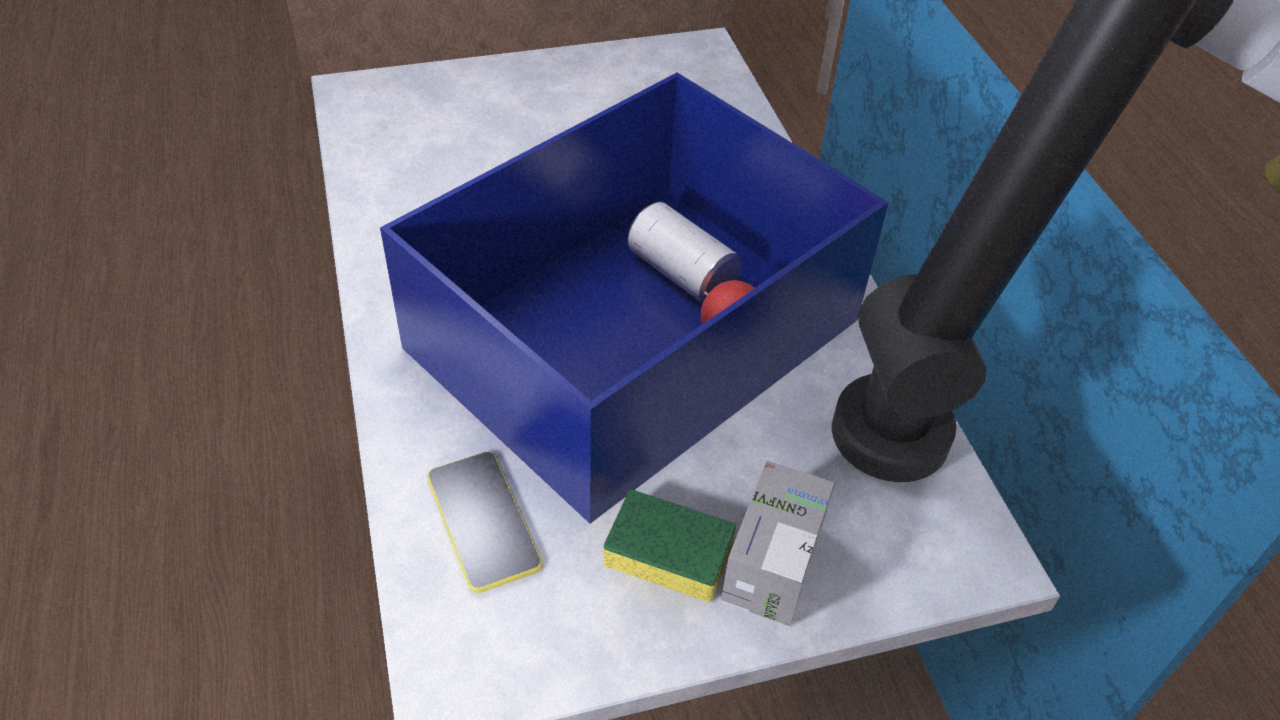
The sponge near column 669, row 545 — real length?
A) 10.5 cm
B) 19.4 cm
A
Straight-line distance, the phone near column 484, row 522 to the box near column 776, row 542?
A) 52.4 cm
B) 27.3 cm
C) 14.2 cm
B
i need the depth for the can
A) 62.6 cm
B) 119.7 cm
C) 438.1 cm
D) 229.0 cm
B
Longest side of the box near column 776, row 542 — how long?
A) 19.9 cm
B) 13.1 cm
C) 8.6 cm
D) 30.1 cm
B
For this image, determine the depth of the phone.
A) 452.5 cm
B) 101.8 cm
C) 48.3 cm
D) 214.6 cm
B
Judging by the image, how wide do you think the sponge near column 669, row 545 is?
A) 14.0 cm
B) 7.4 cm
B
